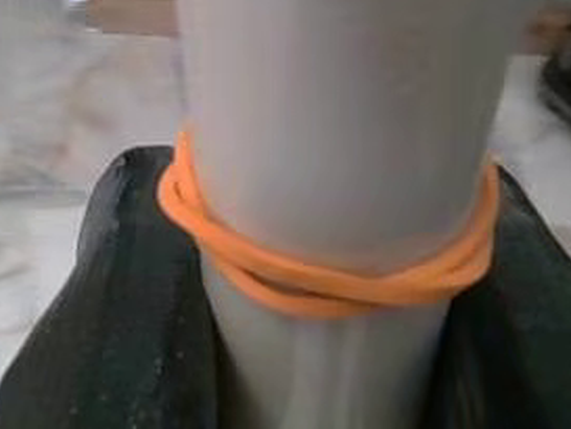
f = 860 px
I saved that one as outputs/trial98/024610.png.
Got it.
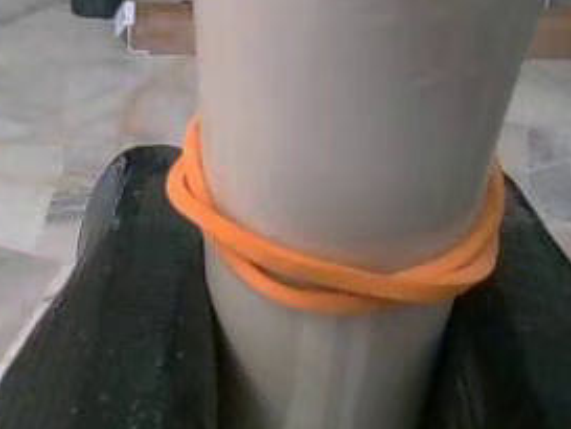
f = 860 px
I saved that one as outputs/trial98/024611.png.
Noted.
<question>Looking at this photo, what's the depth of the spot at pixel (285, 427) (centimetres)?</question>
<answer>7.5cm or so.</answer>
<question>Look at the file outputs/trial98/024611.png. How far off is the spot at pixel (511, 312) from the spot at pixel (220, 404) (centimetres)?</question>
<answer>Approximately 2.7cm.</answer>
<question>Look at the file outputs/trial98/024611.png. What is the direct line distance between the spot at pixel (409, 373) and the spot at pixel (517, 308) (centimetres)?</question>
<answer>Straight line: 1.2cm.</answer>
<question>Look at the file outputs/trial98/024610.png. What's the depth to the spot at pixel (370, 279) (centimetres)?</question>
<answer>It's roughly 6.3cm from the lens.</answer>
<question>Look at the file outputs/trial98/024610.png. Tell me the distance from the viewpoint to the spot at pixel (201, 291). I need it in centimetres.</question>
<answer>About 7.1cm.</answer>
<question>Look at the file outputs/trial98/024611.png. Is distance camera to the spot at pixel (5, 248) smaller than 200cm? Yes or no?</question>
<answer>Yes</answer>
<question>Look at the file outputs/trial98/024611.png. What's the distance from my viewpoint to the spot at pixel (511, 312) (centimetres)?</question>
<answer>The camera is 7.5cm from the spot at pixel (511, 312).</answer>
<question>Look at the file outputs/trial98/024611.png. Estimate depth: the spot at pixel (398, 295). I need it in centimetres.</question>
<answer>6.2cm from the camera.</answer>
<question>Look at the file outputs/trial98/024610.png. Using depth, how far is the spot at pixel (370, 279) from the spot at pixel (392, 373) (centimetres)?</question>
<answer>Looks like 1.3cm.</answer>
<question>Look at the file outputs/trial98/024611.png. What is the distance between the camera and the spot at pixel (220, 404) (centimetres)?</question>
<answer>The depth is 7.7cm.</answer>
